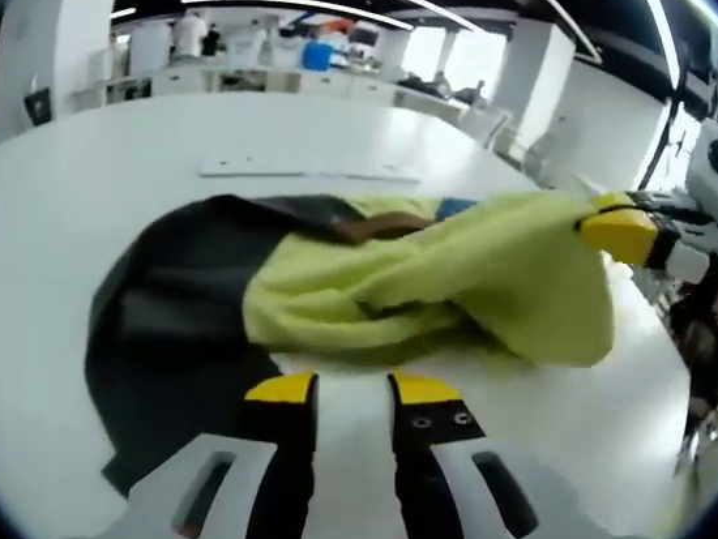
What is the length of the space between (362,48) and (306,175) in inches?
210.30

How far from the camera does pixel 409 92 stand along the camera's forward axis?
2.058m

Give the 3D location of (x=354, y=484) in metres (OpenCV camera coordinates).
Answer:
(-0.001, 0.102, 0.102)

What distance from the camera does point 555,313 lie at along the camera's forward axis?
0.136 metres

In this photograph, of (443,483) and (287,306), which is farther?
(287,306)

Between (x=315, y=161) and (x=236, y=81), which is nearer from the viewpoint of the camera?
(x=315, y=161)

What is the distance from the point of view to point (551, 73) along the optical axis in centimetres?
255.8

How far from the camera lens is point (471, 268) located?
135mm

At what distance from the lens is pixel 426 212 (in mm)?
279

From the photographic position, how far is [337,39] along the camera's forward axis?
4.177 metres

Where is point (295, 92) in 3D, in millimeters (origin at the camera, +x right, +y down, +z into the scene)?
(-501, -1418, 1852)

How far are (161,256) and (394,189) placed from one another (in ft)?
0.894

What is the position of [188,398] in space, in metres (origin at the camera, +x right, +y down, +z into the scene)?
(-0.080, 0.063, 0.103)

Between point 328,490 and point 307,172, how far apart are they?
30.9 centimetres

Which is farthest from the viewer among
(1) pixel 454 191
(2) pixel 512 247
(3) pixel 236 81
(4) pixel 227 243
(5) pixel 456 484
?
(3) pixel 236 81

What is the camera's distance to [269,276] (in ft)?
0.530

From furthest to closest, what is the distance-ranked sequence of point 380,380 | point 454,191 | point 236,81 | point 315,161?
point 236,81 > point 454,191 > point 315,161 > point 380,380

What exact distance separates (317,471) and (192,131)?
48.6cm

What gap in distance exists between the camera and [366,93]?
6.285 ft

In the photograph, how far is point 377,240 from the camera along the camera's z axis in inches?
9.35

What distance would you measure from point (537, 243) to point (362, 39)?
5496 mm

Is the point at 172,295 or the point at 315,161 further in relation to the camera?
the point at 315,161

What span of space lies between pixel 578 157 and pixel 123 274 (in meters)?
5.062
